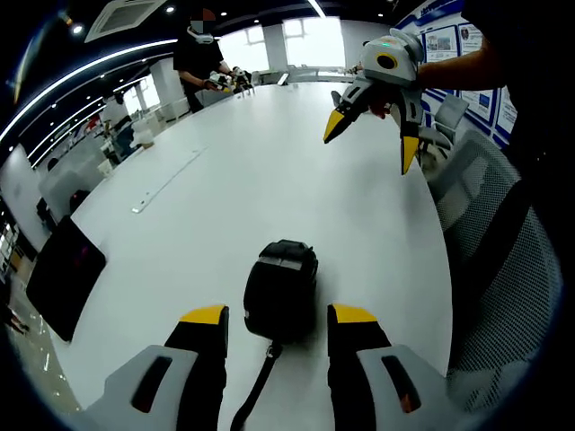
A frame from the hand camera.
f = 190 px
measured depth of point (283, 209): 294 mm.
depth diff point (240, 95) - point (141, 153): 585 mm.
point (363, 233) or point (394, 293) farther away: Point (363, 233).
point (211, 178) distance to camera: 392 mm.
